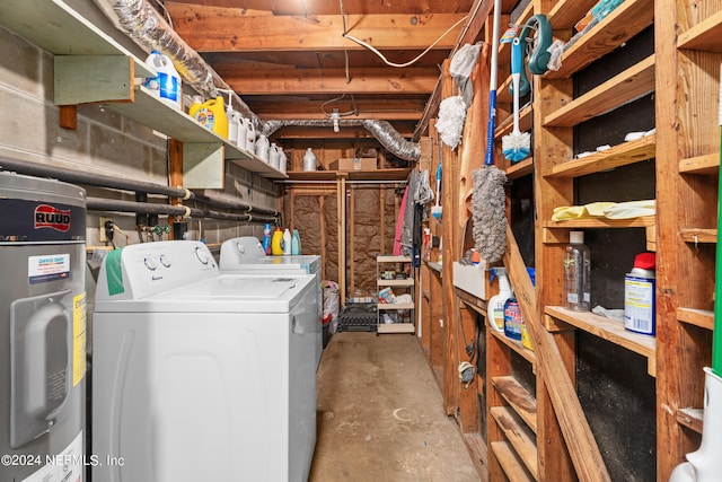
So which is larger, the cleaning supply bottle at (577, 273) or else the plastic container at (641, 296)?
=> The cleaning supply bottle.
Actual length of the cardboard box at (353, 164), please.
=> 0.49 m.
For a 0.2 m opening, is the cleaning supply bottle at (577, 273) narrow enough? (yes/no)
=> Yes.
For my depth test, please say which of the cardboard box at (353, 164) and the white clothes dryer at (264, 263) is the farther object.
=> The cardboard box.
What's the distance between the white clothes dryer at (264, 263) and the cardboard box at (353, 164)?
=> 2.01 m.
